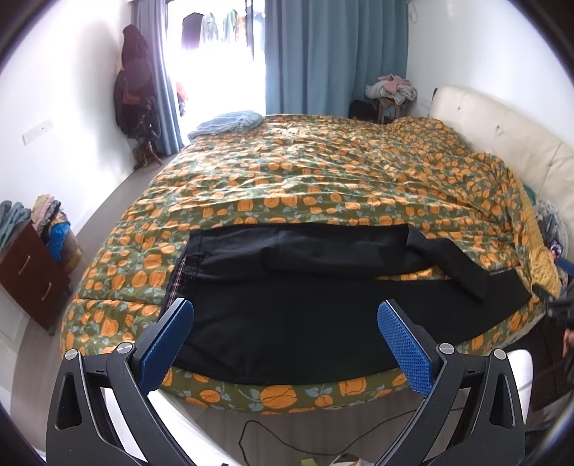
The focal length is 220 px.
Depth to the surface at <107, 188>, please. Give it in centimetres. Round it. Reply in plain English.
The distance from the camera to the surface at <107, 188> is 175 cm.
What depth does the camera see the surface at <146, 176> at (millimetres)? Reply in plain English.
The surface at <146, 176> is at a depth of 2034 mm.
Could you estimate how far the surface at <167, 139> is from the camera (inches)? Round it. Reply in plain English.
The distance between the lens and the surface at <167, 139> is 90 in.
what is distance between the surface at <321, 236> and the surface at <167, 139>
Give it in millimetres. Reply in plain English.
The surface at <167, 139> lies at a distance from the surface at <321, 236> of about 2620 mm.
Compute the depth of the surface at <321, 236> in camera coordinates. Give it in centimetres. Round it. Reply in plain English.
The distance between the lens and the surface at <321, 236> is 56 cm.
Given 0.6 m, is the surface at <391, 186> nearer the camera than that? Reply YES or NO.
NO.
